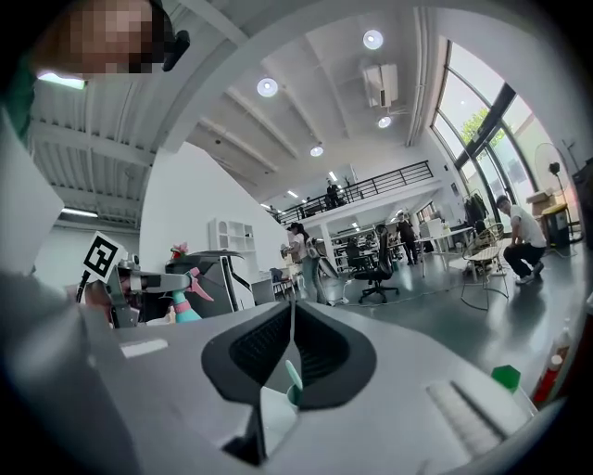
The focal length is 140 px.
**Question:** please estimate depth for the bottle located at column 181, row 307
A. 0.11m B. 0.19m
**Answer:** B

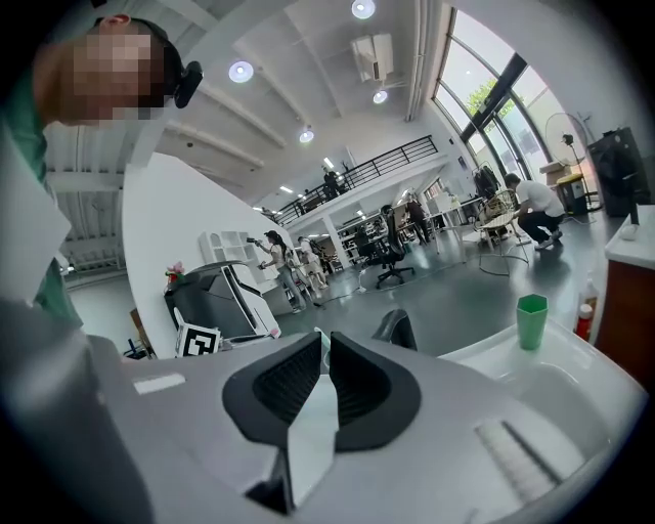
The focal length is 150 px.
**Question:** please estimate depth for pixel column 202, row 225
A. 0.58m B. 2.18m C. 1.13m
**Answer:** B

